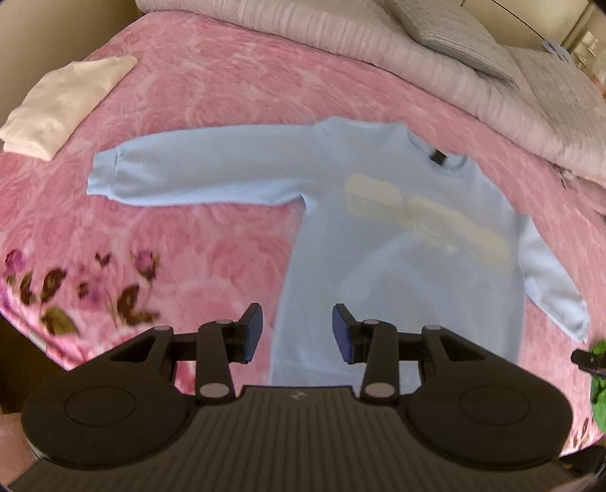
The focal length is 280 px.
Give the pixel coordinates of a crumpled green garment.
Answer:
(598,390)

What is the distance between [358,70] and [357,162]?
317mm

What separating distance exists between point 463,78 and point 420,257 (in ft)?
1.681

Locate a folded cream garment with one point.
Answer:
(64,101)

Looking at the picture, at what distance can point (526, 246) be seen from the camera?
0.474 m

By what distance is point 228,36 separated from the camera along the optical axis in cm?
59.9

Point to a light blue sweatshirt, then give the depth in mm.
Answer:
(397, 265), 408 mm

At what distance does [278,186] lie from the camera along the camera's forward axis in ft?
1.386

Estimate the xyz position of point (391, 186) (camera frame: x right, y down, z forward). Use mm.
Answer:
(166, -100, 470)

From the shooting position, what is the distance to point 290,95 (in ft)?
1.750

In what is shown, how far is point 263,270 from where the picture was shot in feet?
1.260

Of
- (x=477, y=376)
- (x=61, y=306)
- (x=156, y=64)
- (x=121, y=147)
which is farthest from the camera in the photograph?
(x=156, y=64)

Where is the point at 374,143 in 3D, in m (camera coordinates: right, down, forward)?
(0.147, -0.191, 0.504)

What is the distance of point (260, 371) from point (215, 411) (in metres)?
0.302

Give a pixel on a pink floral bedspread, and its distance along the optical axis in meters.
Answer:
(197, 242), 0.384 meters

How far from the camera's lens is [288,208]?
1.417 feet

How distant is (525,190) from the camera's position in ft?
1.821

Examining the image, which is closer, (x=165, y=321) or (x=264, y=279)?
(x=165, y=321)

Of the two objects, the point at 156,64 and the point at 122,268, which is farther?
the point at 156,64

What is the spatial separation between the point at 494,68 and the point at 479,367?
0.906 meters

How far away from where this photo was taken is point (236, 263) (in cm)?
38.2
